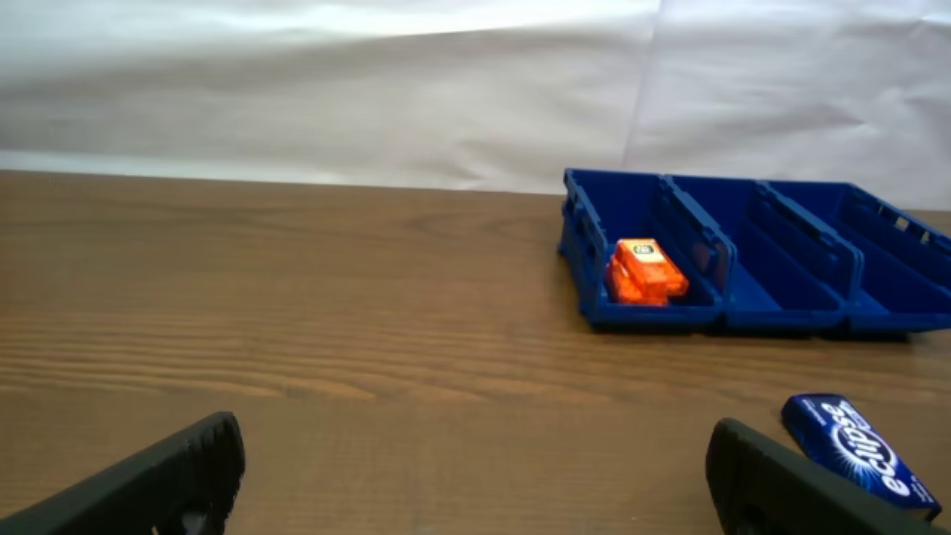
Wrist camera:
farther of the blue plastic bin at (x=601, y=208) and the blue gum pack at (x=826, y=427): the blue plastic bin
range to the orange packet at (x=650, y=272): 38.2 centimetres
